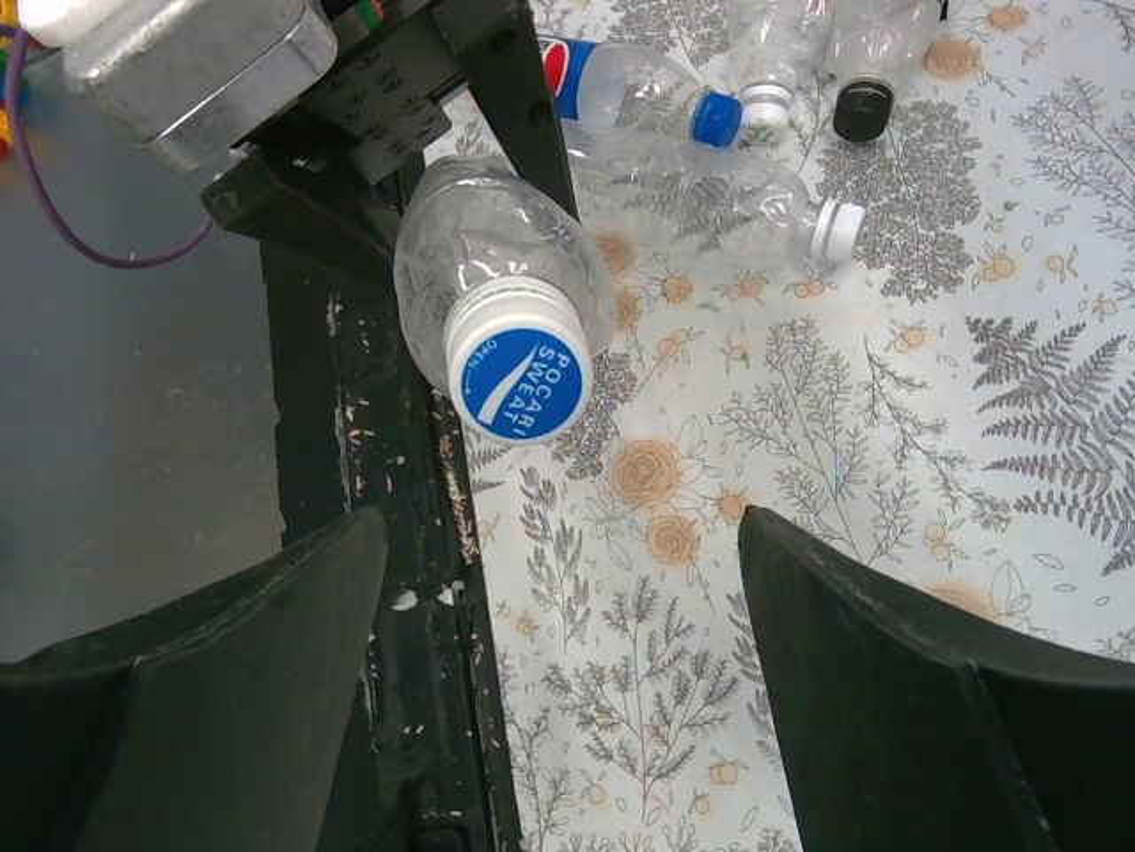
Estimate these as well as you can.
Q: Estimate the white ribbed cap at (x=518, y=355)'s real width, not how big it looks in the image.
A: roughly 2.8 cm
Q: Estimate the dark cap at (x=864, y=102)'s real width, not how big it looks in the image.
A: roughly 3.0 cm
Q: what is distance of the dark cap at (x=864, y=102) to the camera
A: 38.6 cm from the camera.
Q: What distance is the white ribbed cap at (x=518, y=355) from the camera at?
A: Roughly 13.7 cm from the viewpoint.
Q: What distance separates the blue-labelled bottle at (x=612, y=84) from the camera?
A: Its depth is about 43.0 cm.
